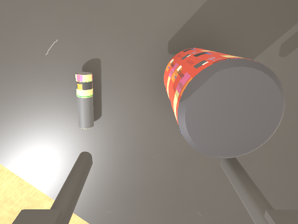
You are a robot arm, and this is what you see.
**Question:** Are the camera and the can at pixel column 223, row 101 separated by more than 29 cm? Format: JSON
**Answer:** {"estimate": false}

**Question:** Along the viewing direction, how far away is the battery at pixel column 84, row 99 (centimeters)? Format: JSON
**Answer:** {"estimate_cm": 22.7}

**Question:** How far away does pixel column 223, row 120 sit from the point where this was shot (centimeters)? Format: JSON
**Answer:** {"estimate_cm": 12.4}

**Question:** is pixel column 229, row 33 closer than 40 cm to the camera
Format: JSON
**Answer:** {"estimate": true}

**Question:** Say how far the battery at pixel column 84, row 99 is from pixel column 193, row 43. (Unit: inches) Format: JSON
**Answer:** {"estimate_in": 5.4}

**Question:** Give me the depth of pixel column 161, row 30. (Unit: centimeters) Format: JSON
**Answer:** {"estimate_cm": 21.8}

